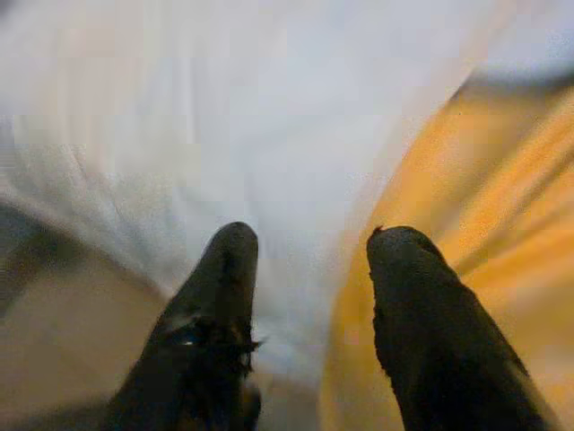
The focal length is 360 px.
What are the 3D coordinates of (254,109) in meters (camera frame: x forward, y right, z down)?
(0.190, -0.016, -0.054)

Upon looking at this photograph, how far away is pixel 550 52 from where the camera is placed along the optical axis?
5.70 inches

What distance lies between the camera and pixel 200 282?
7.5cm

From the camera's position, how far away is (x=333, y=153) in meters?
0.166

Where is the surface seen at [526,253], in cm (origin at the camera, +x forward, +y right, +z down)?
(12.1, 8.1, 1.4)

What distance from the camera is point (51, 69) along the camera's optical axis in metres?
0.264

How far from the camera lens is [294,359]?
0.649 feet

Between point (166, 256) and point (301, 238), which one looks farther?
point (166, 256)

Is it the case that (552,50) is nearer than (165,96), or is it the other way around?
(552,50)

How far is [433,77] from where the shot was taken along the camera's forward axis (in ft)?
0.525

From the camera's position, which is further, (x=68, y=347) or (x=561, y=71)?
(x=68, y=347)

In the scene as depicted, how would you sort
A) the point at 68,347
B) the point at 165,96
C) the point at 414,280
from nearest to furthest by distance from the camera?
the point at 414,280, the point at 165,96, the point at 68,347

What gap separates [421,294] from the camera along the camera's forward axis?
7.1cm

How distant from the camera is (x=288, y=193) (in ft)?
0.563

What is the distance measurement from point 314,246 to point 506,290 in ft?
0.250

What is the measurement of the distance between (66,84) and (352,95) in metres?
0.205

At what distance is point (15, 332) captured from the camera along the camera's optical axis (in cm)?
88.0

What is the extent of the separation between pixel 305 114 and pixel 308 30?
0.054 m

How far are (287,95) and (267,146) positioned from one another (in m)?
0.029

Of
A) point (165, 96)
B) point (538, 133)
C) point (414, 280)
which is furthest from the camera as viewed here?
point (165, 96)

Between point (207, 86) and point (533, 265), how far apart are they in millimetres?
178

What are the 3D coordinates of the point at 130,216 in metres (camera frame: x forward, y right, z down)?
(0.225, -0.096, 0.003)

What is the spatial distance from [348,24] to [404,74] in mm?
47
